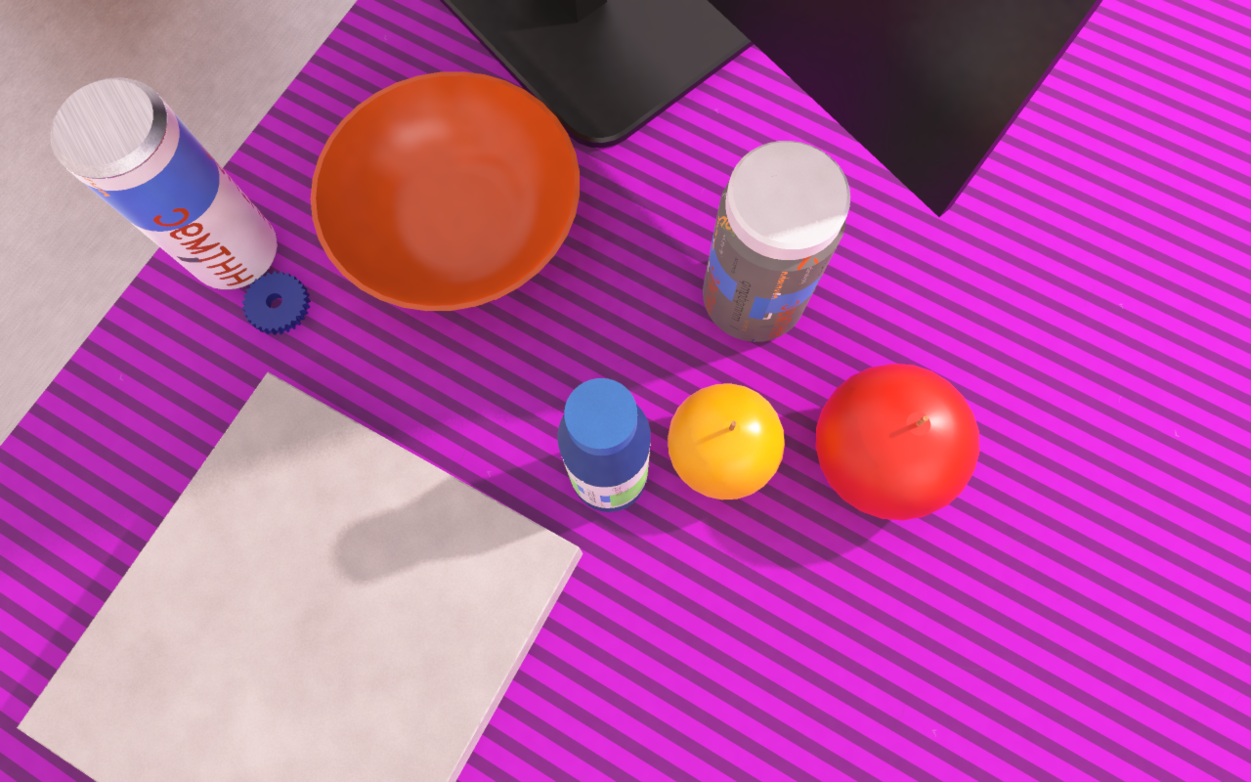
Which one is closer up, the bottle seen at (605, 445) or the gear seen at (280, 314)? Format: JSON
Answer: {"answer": "bottle"}
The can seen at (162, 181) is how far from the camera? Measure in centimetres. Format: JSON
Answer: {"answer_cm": 39.7}
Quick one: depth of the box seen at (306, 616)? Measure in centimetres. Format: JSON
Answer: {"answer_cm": 41.6}
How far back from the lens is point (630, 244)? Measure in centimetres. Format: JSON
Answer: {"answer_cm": 51.0}
